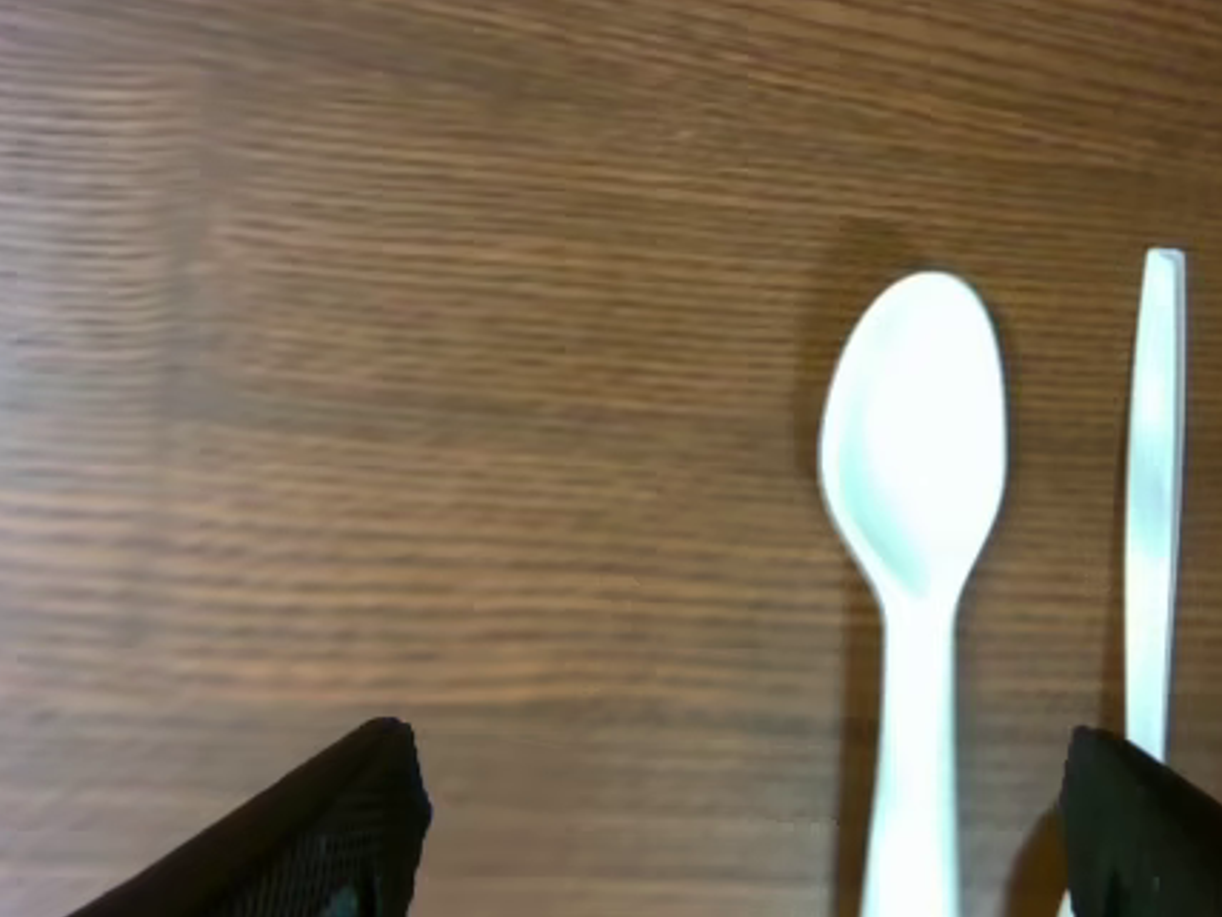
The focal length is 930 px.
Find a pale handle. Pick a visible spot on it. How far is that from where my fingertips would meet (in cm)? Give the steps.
Where the fingertips would meet: at (737, 768), depth ~ 9.5 cm
Pale handle: at (909, 887), depth ~ 16.1 cm
Forward = object depth - fingertip depth = 16.1 - 9.5 = 6.6 cm
Right of the fingertips ~ 3.0 cm
Down from the fingertips ~ 4.5 cm
Straight-line distance = sqrt(forward**2 + right**2 + down**2) = sqrt(6.6**2 + 3.0**2 + 4.5**2) = 8.5 cm
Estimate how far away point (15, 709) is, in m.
0.143
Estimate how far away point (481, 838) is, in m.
0.156
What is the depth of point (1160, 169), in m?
0.176
